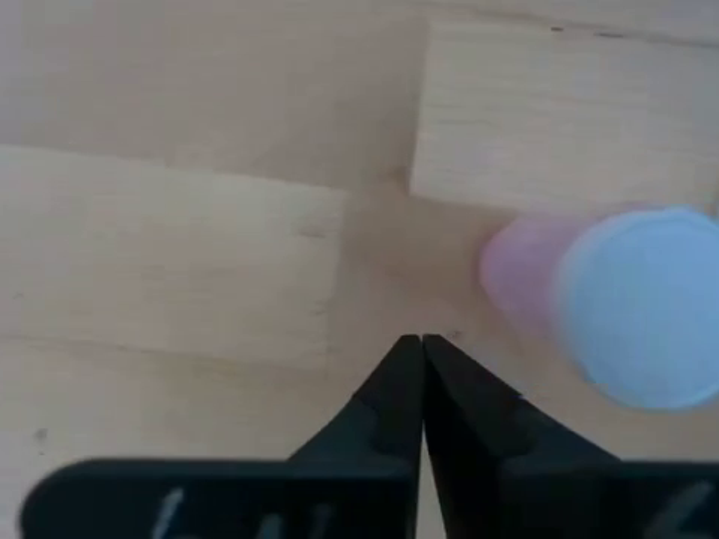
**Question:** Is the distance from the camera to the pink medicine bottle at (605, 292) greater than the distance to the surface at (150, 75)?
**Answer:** nope

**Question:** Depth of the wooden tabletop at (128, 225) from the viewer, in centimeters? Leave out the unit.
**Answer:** 12.4

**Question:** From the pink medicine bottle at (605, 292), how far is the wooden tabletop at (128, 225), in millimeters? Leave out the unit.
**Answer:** 110

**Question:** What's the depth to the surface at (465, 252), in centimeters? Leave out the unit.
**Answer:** 12.1

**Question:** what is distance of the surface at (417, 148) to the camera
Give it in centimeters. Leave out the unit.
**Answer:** 12.0

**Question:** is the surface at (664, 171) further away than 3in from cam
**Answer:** yep

